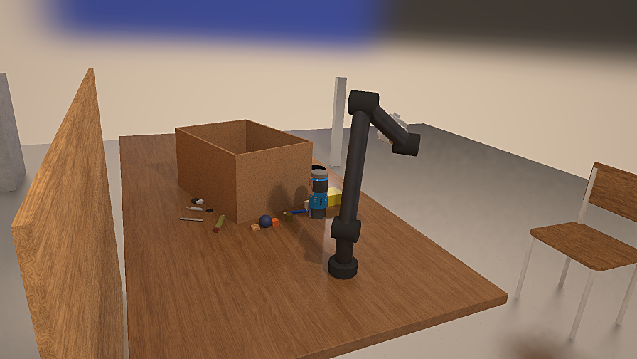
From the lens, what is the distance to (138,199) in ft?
4.567

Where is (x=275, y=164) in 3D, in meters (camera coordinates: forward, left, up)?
(1.295, 0.136, 0.046)

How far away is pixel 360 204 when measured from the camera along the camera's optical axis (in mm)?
1459

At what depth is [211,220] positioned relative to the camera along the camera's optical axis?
1.276 meters

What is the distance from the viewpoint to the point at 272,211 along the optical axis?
1345 millimetres

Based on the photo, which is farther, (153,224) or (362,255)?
(153,224)

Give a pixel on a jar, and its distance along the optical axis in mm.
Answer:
[318, 194], 1286 mm

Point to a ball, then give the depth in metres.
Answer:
(265, 221), 1.226 metres

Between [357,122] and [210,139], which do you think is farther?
[210,139]

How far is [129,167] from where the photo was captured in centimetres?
169.3

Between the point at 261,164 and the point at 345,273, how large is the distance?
446 mm

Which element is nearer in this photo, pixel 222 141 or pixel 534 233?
pixel 222 141

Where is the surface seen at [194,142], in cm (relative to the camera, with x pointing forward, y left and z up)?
(136.2, 41.2, 12.2)

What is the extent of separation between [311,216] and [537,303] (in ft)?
6.289

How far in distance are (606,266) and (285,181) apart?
5.829ft

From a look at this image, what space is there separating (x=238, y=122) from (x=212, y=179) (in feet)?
1.230

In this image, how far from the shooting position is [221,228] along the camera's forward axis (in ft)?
4.037

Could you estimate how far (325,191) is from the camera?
1.294m

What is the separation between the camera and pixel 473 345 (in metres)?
2.135
